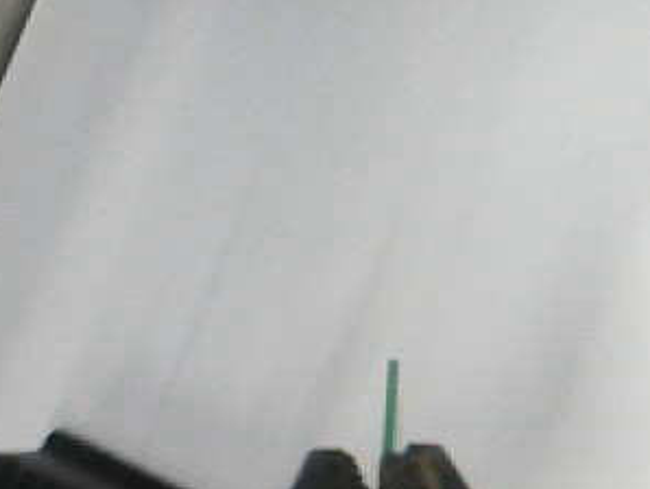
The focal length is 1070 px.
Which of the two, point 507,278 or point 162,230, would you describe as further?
point 162,230

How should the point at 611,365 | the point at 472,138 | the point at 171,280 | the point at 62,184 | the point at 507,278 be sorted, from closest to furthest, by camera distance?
the point at 611,365, the point at 507,278, the point at 472,138, the point at 171,280, the point at 62,184

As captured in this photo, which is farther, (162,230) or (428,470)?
(162,230)

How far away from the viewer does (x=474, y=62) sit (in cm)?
34.3

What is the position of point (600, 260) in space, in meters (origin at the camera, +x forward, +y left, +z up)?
(0.300, -0.078, -0.005)

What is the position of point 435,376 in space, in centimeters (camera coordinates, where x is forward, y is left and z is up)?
(31.6, -3.3, -3.9)

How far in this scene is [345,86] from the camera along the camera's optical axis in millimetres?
369

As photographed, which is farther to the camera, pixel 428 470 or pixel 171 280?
pixel 171 280

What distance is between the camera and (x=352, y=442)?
12.78 inches

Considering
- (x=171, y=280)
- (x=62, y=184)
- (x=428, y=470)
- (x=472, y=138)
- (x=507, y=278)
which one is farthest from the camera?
(x=62, y=184)

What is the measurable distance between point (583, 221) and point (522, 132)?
0.037m

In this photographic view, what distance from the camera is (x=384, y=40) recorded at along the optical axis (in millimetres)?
366

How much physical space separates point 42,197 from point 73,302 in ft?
0.171

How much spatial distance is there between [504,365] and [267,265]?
9.6 cm

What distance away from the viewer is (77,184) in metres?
0.425

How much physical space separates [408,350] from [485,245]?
39 millimetres

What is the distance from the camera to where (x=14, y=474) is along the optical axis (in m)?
0.342

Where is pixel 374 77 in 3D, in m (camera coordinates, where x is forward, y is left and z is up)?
(0.363, -0.017, 0.056)

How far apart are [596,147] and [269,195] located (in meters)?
0.116

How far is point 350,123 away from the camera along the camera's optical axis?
36.3cm

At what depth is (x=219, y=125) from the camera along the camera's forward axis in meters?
0.395

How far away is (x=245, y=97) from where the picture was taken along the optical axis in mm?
392
